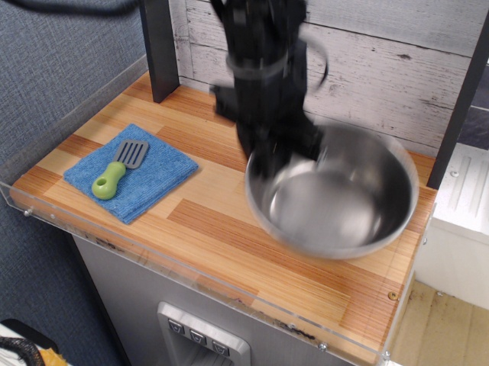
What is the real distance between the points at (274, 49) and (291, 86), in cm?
3.8
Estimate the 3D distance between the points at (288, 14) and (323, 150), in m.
0.094
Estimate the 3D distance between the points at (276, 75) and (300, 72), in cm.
2.8
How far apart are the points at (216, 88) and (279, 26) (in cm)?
9.9
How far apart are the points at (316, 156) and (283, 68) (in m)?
0.064
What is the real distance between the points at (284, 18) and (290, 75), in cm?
4.9
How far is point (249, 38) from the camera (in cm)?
27.8
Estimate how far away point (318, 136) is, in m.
0.305
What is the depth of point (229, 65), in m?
0.295
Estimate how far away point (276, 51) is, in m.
0.292
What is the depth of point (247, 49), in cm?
28.5
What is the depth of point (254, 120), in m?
0.326
